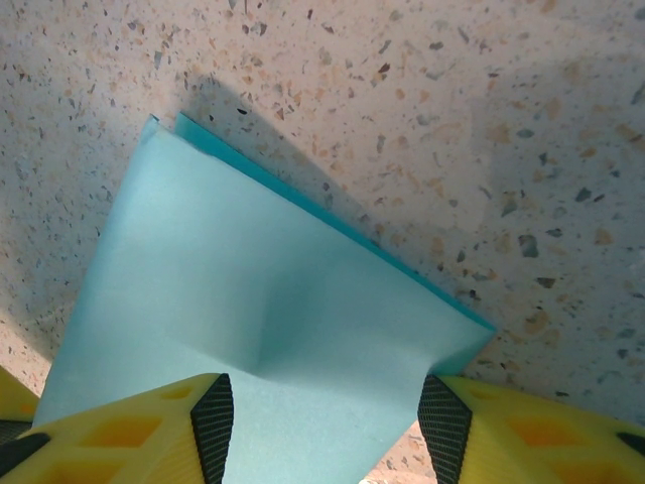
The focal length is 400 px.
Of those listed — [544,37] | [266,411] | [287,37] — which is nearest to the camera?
[544,37]

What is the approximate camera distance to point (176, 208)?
0.344ft

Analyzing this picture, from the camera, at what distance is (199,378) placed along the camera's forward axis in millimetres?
86

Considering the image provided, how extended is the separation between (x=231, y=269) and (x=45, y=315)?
110mm

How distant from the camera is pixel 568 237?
72 mm

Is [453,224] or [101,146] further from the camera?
[101,146]

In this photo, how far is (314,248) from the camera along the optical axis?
93mm

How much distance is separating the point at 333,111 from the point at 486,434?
68 mm

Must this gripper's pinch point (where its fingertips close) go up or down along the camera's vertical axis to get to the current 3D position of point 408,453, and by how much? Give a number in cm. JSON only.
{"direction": "down", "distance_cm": 1.8}

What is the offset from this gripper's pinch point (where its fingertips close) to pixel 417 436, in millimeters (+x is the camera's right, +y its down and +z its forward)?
(22, 12, 4)

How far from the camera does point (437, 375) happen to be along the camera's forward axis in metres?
0.09

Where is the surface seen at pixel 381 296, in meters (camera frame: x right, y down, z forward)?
(0.013, 0.011, 0.089)

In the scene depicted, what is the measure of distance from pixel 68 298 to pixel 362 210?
12.8cm

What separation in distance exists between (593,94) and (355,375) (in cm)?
7.5

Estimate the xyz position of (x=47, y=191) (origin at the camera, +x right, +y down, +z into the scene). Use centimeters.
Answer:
(-9.9, -2.0, 14.0)

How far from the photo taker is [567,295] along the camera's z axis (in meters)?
0.07

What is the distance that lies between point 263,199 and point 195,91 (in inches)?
1.34

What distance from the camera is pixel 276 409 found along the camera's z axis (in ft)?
0.36

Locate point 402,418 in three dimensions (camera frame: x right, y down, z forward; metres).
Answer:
(0.019, 0.042, 0.096)

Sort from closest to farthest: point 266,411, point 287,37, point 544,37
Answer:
point 544,37 < point 287,37 < point 266,411

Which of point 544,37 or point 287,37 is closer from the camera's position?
point 544,37

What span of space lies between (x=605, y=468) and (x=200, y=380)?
7.2 cm

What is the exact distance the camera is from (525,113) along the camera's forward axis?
0.231 feet

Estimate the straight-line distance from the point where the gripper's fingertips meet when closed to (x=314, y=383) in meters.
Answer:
0.009

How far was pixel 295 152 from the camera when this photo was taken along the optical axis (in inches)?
3.64

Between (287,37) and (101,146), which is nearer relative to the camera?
(287,37)

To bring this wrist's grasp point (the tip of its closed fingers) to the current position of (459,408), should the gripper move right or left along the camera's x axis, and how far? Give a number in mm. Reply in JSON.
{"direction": "right", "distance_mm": 23}
